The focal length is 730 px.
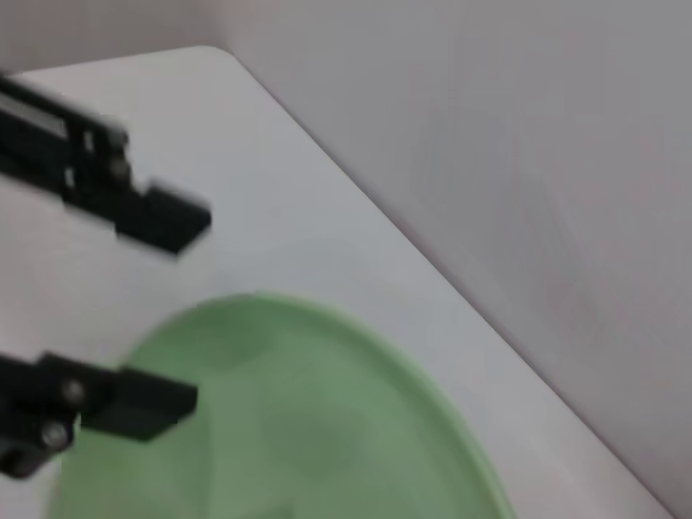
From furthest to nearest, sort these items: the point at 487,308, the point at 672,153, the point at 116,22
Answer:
the point at 116,22
the point at 487,308
the point at 672,153

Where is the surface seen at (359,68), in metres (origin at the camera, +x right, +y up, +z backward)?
(0.009, 0.131, -0.500)

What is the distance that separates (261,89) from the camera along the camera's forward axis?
607 millimetres

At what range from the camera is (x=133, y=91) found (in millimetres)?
571

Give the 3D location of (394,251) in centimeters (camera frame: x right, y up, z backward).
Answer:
(3.3, 0.5, -50.3)

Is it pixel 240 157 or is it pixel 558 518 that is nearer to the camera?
pixel 558 518

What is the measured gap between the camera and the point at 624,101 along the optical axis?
1.159 ft

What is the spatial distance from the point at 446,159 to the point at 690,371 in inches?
7.26

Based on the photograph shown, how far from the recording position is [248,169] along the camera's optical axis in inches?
20.98

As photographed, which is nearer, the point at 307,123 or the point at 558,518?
the point at 558,518

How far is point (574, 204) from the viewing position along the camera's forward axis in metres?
0.395

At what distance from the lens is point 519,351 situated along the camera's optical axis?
1.523 feet

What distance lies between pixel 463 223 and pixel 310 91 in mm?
169

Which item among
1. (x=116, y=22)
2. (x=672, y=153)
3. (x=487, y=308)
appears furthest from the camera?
(x=116, y=22)

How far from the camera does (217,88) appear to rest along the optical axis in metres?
0.596

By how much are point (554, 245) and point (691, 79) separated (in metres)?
0.120

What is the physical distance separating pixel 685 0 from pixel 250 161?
314 millimetres

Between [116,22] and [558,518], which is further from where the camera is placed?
[116,22]

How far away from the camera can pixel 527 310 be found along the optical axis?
1.472ft

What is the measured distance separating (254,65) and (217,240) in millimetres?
197

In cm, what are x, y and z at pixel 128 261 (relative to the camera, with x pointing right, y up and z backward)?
(-13.3, -0.1, -44.6)

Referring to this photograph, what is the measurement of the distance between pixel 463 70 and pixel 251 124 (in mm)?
203

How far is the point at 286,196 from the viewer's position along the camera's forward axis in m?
0.520
